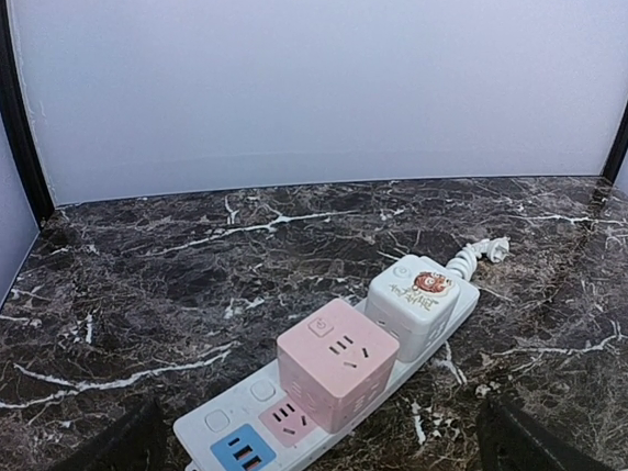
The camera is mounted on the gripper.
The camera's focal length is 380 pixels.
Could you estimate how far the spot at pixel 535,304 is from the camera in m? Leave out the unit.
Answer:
0.379
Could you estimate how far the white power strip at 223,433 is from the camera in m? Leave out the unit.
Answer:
0.233
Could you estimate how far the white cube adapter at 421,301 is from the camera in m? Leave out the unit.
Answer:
0.262
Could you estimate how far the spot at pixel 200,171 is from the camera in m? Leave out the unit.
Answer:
0.553
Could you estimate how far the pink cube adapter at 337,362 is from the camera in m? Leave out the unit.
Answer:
0.221
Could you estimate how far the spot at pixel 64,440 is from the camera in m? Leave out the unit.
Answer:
0.231
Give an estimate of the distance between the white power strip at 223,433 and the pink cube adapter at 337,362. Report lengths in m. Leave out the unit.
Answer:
0.099
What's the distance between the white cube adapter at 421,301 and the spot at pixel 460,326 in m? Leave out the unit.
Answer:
0.126
